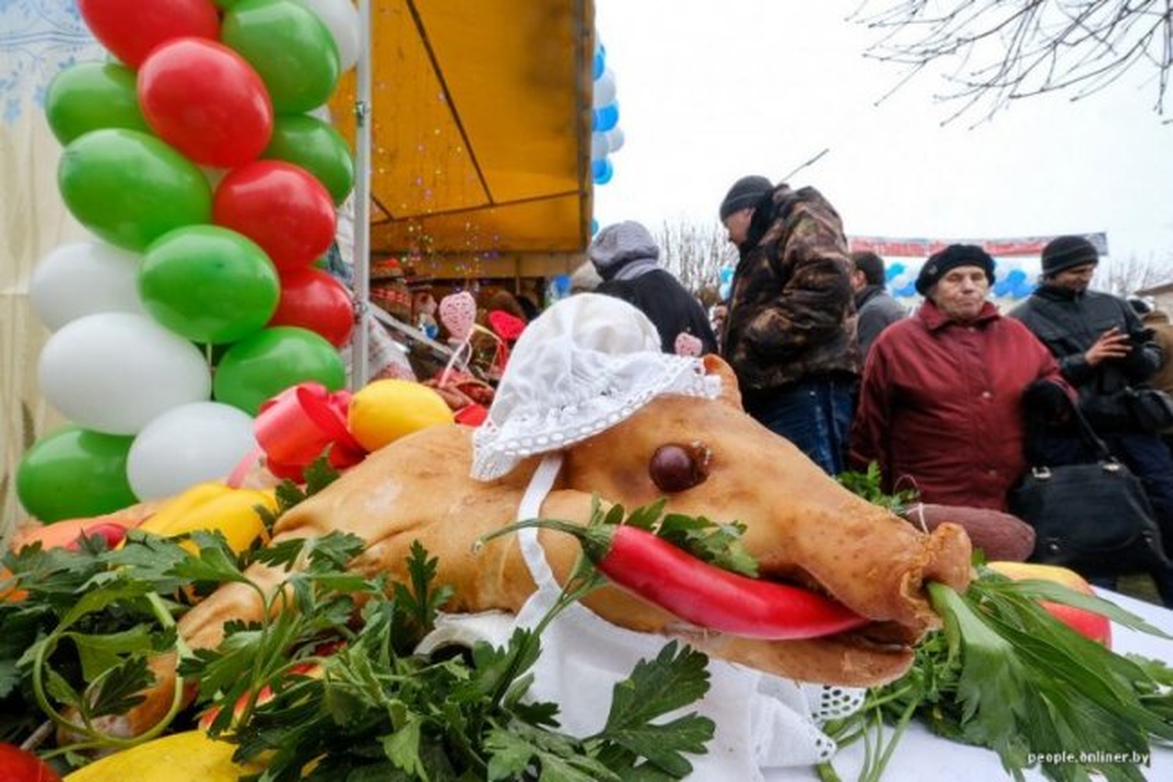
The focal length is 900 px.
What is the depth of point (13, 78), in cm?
161.6
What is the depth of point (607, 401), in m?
0.65
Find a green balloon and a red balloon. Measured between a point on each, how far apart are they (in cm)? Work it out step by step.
Green balloon: pixel (130, 186), depth ≈ 116.4 cm
Red balloon: pixel (206, 102), depth ≈ 118.0 cm
Offset in the image plane ≈ 14.6 cm
Depth offset = 118.0 - 116.4 = 1.6 cm
Total distance = √(offset in the image plane² + depth offset²) = √(14.6² + 1.6²) = 14.7 cm
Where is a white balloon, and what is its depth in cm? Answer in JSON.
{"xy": [120, 372], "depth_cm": 115.2}
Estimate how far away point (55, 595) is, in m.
0.65
